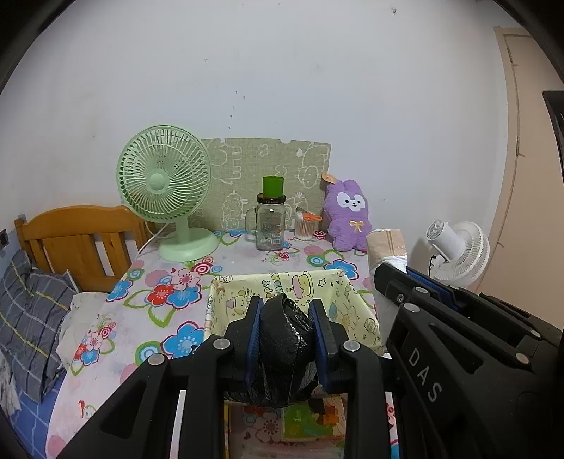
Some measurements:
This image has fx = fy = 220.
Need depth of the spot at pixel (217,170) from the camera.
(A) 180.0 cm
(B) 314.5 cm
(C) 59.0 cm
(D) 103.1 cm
C

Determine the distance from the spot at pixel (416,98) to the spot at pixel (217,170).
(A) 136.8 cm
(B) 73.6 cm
B

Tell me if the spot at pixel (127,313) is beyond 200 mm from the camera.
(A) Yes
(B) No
A

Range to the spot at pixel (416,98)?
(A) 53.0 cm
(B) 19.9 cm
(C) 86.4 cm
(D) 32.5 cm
A

